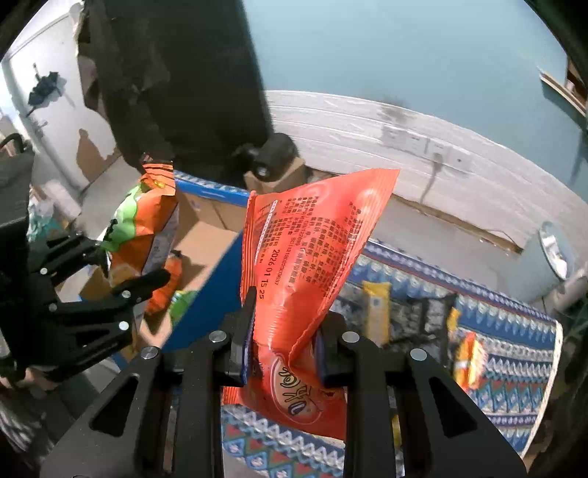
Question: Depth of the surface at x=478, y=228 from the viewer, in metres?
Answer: 0.689 m

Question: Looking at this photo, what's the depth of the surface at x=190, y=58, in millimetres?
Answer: 493 mm

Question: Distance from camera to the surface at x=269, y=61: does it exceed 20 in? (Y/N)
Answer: Y

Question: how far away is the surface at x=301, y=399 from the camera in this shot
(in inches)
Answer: 3.2 in

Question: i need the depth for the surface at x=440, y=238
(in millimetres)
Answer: 742 mm

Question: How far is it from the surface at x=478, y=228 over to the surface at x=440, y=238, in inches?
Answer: 8.1 in

